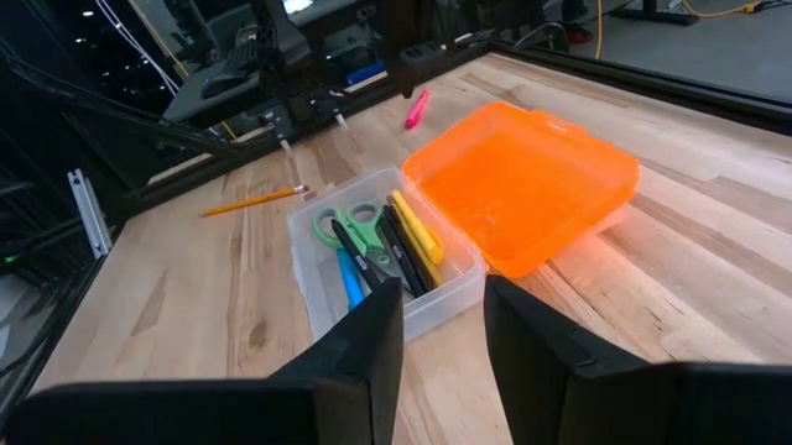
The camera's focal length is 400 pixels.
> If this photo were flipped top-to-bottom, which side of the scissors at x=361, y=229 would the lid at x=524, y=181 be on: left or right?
Right.
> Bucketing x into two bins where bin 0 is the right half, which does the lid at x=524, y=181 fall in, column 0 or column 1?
Column 0.
